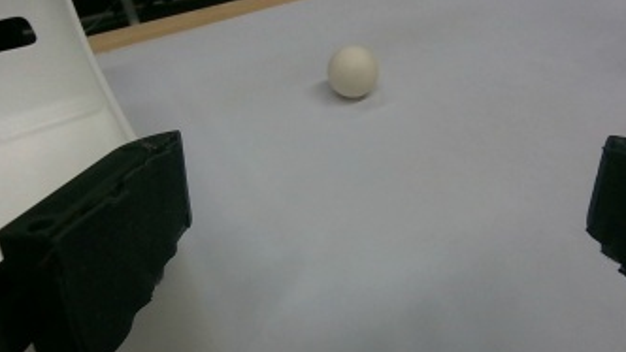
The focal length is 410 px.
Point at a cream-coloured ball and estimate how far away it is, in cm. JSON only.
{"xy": [355, 63], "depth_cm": 30.4}
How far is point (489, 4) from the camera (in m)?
0.47
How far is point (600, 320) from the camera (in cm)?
18.7
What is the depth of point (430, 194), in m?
0.25
